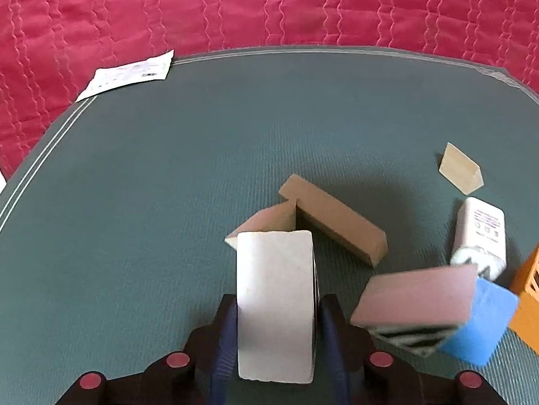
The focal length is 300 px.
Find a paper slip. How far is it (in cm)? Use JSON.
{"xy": [107, 79], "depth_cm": 36.9}
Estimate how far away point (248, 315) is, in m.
0.11
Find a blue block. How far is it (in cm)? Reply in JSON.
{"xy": [475, 342], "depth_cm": 11.2}
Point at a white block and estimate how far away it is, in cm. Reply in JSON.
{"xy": [276, 273], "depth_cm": 11.2}
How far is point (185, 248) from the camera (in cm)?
16.6
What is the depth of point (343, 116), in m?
0.26
